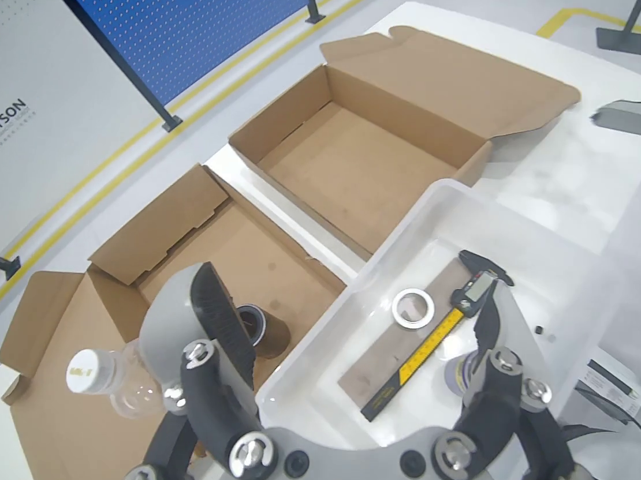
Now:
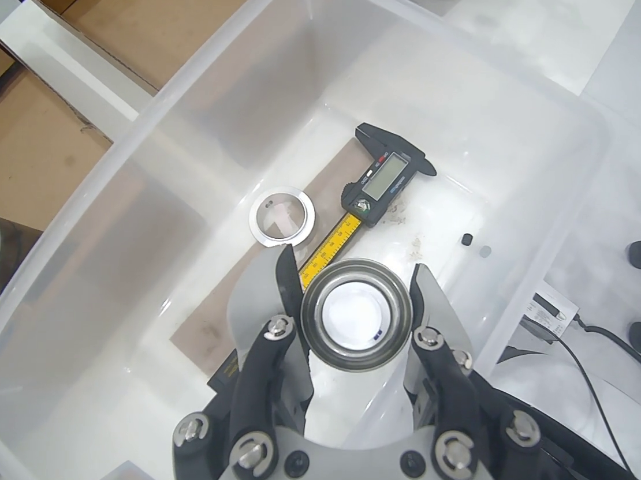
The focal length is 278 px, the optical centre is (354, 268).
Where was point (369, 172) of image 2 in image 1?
[470, 283]
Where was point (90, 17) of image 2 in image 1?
[277, 170]
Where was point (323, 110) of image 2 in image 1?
[434, 239]
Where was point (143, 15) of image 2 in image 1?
[313, 173]
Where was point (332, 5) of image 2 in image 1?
[453, 197]
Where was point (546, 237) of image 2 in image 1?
[587, 336]
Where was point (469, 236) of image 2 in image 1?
[540, 327]
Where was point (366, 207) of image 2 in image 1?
[467, 305]
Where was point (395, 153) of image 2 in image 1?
[486, 271]
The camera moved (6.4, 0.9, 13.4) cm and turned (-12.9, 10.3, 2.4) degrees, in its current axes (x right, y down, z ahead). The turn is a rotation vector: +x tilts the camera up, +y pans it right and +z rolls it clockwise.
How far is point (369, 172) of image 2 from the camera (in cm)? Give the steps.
Same point in image 1: (470, 283)
Lens distortion: small
Without the rotation = (470, 283) rotated by (12.9, -10.3, -2.4) degrees = (415, 217)
Parallax in x = 415 - 369 = 46 px
Pixels from centre = 415 - 354 = 61 px
Depth = (focal length * move right - pixels from centre * move ahead) / parallax = (278 * 6.4 - 61 * 13.4) / 46 = (1779.2 - 817.4) / 46 = 961.8 / 46 = 20.9 cm
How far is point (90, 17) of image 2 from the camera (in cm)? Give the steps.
Same point in image 1: (277, 170)
Lens distortion: too large to triangulate
Depth ≈ 25.7 cm
